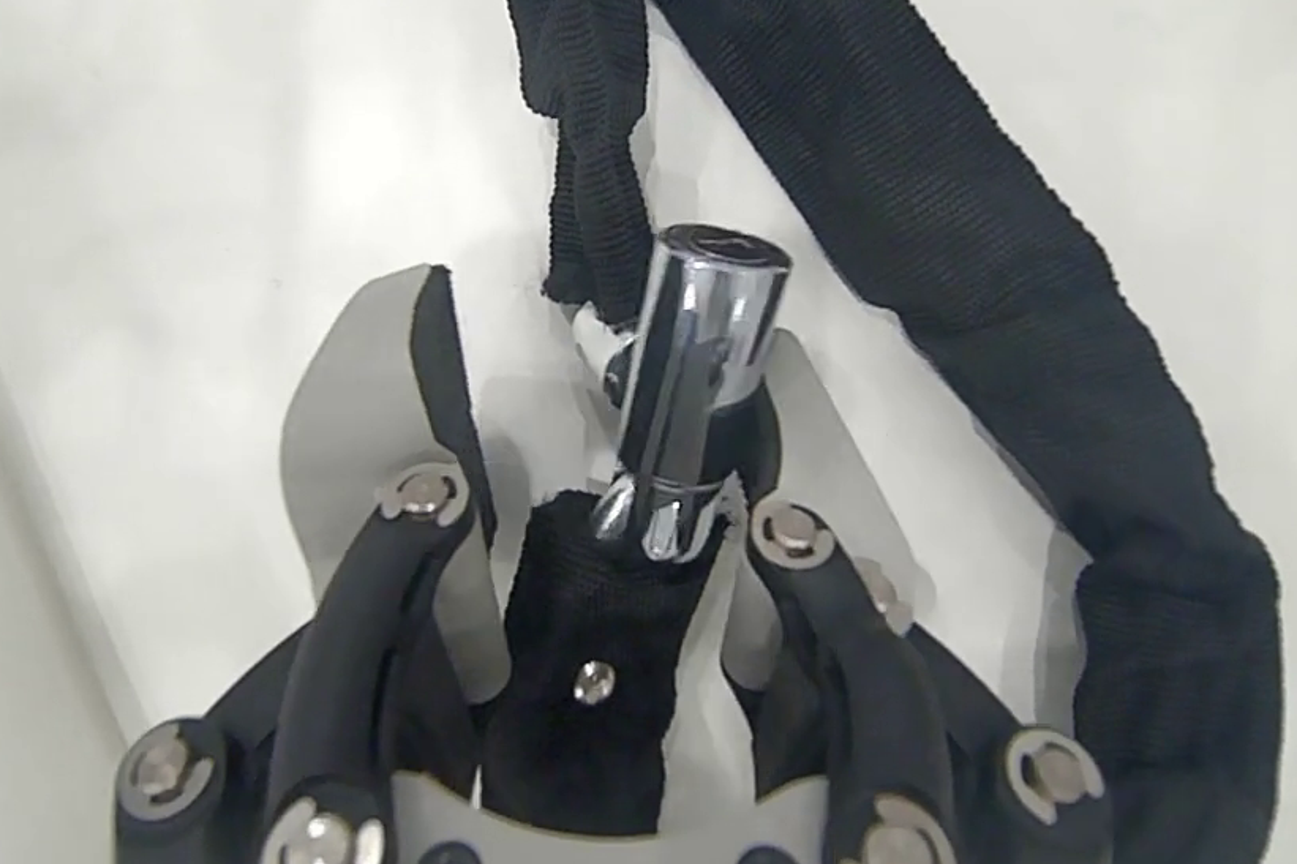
Input: Guess how far the chrome lock cylinder is from the lens. Use centimetres. No need to be exact. Digits only.
Output: 10
Input: Tell me how long the chrome lock cylinder is, end to end. Use centimetres. No need to be exact. Digits only.
Output: 5
Input: The chrome lock cylinder less wide than 3 cm? Yes or no?
Output: yes
